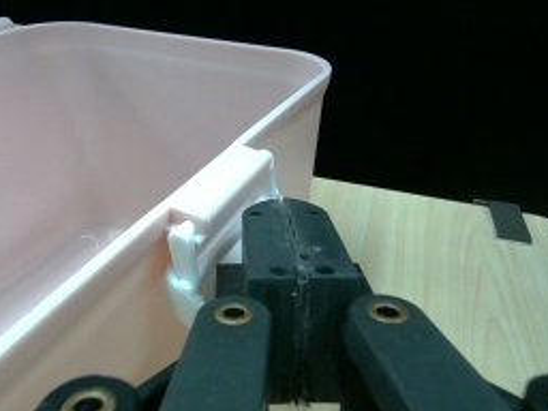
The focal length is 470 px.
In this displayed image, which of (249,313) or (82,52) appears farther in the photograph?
(82,52)

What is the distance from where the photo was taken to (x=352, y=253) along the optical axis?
0.291 metres

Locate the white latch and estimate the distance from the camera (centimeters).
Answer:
(219,215), 8.5 centimeters

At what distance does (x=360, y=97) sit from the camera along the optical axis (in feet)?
2.641

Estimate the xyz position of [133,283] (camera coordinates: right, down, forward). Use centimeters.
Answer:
(-2.4, 1.4, 7.9)

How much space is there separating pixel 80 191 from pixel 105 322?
0.225 meters

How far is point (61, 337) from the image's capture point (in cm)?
6.6

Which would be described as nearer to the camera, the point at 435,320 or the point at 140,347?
the point at 140,347

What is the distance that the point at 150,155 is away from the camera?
262 millimetres

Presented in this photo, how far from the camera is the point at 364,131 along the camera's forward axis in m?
0.836

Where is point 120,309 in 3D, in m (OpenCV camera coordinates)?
(-0.026, 0.018, 0.078)

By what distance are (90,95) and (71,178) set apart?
0.052 metres

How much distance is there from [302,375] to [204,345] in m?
0.025

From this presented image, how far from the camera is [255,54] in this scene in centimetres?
20.8

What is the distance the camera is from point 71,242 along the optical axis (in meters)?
0.275

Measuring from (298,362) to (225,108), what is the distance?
169 mm

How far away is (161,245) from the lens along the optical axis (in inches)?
3.30

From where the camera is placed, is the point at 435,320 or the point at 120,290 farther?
the point at 435,320
